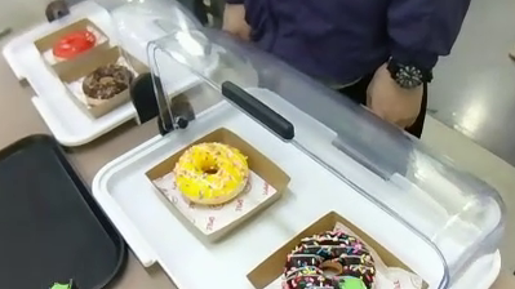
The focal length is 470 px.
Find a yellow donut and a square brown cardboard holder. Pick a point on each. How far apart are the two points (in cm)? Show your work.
Yellow donut: pixel (212, 172), depth ≈ 60.1 cm
Square brown cardboard holder: pixel (260, 165), depth ≈ 59.8 cm
Offset in the image plane ≈ 6.2 cm
Depth offset = 60.1 − 59.8 = 0.3 cm
Total distance = √(offset in the image plane² + depth offset²) = √(6.2² + 0.3²) = 6.2 cm
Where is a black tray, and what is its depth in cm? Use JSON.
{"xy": [13, 227], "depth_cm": 59.7}
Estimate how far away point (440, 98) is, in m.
1.82
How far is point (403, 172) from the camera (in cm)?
37.8
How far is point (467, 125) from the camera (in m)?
1.68
